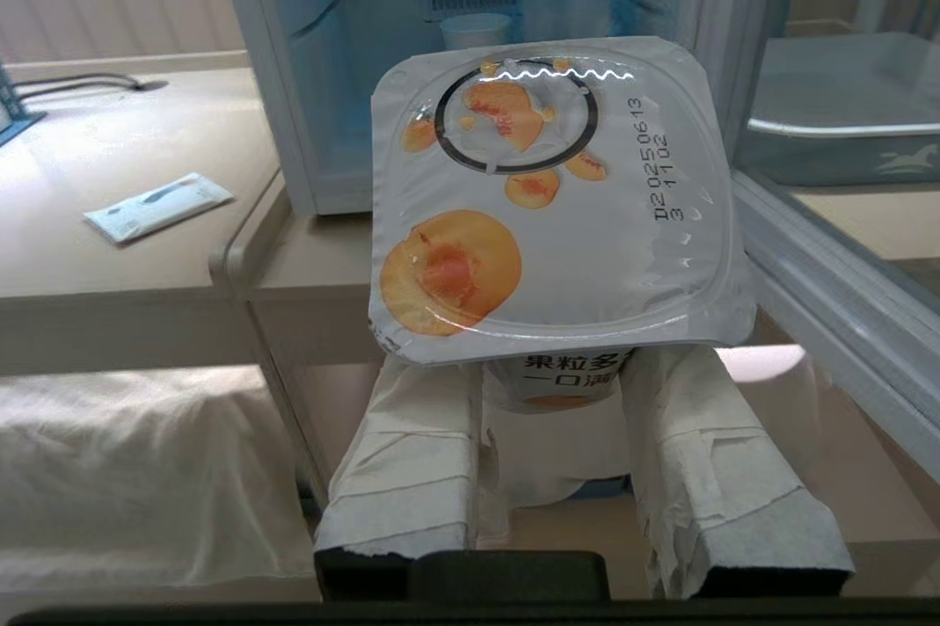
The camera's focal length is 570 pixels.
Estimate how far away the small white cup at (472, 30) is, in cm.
56.1
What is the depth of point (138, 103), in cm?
89.8
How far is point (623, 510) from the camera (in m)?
0.843
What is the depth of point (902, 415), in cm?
29.6
